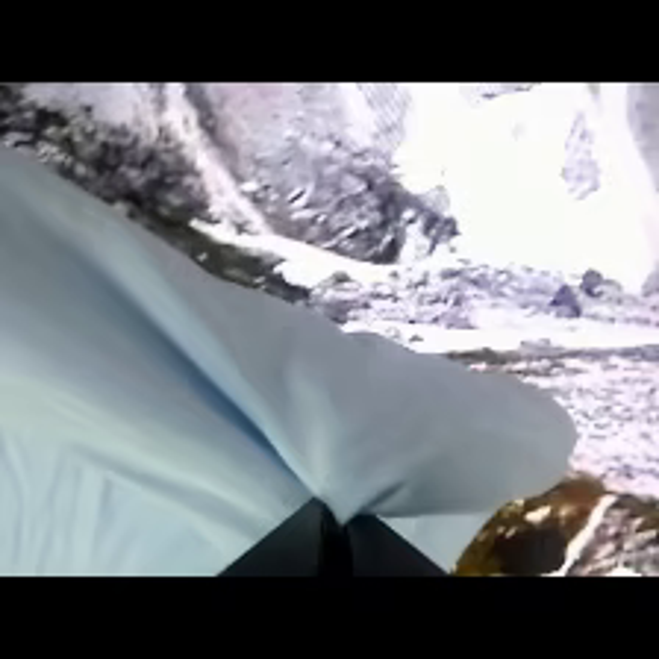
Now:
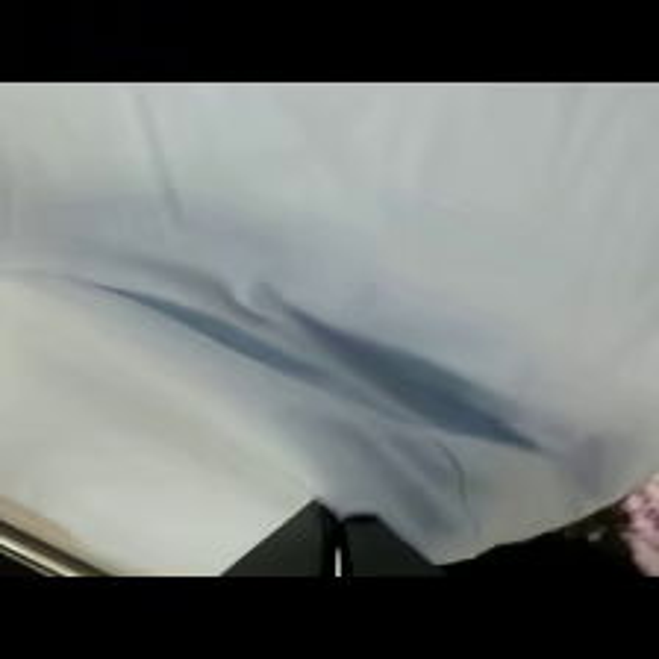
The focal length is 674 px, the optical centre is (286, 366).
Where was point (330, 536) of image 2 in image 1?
on the gripper
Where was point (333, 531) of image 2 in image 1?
on the gripper
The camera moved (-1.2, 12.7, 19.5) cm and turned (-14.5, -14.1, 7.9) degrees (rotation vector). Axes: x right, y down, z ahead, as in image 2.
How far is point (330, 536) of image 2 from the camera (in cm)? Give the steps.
Match in image 1: it moves with the camera, so can't triangulate
Depth ≈ 16.5 cm
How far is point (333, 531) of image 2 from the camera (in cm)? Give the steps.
Match in image 1: it moves with the camera, so can't triangulate
Depth ≈ 16.6 cm
